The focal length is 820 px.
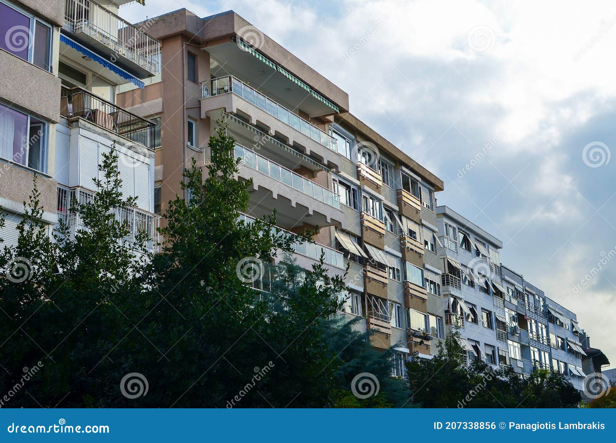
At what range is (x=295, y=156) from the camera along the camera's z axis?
105ft

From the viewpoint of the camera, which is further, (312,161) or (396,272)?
(396,272)

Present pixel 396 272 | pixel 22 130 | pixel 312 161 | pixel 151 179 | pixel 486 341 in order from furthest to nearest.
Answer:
pixel 486 341 > pixel 396 272 > pixel 312 161 > pixel 151 179 > pixel 22 130

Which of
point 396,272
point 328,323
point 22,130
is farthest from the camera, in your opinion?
point 396,272

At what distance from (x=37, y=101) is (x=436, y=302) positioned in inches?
1156

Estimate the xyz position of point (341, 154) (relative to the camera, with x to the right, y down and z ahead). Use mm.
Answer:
(1528, -3047, 37000)

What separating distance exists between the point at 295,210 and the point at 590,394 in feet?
182

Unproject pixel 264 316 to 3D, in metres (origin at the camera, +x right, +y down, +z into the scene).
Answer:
(-0.70, 1.52, 13.04)

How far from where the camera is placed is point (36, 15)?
17781 mm

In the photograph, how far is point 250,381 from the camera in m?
12.3

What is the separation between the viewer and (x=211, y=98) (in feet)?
89.8

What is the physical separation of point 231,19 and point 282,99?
19.9 feet

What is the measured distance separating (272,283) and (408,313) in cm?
1387

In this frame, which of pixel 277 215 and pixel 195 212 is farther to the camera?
pixel 277 215

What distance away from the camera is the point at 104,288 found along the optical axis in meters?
13.3

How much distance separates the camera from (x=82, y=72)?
23500 mm

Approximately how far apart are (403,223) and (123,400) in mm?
30796

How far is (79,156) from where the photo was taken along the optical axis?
1994 centimetres

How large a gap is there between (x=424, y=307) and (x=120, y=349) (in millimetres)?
29971

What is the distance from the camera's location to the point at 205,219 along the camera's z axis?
578 inches

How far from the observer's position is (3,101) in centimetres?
1655

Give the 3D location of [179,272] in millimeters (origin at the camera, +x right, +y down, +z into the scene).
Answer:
(-2216, 878, 14039)

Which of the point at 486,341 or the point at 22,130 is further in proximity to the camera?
the point at 486,341
